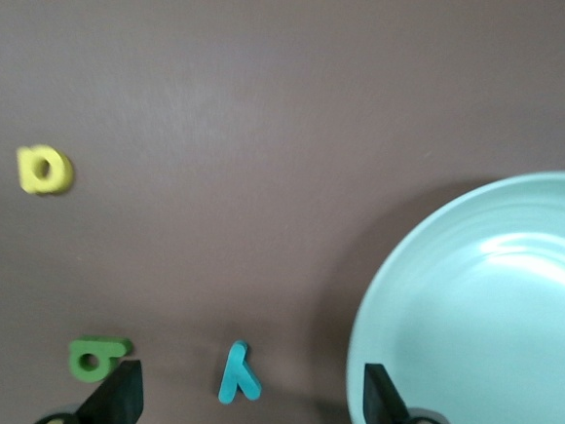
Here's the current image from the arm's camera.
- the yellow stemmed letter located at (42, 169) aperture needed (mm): 29
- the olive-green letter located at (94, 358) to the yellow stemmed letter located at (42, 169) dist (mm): 113
